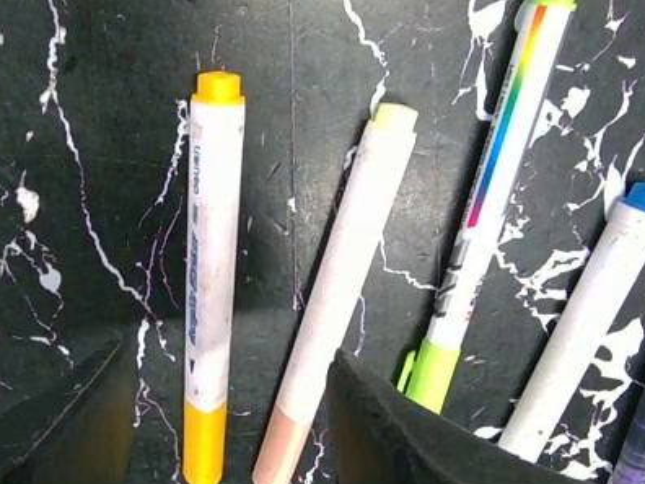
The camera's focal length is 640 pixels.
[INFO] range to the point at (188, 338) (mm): 173
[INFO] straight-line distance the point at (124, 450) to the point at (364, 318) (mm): 84
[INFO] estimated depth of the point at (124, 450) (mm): 129
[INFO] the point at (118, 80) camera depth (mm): 152
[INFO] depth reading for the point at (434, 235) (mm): 185
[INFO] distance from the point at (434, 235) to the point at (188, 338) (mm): 74
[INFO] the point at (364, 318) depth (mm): 190
